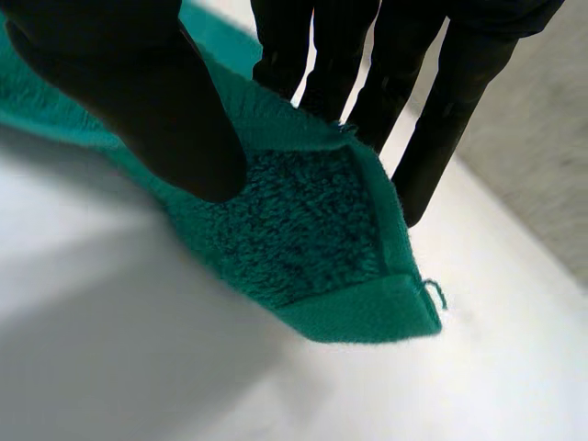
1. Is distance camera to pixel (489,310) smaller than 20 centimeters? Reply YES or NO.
NO.
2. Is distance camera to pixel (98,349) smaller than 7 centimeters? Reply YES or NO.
NO.
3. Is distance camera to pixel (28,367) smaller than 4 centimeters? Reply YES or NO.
NO.
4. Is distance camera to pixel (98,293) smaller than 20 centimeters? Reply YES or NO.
YES.
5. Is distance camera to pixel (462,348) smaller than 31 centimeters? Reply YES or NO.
YES.
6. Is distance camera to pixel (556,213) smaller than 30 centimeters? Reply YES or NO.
NO.
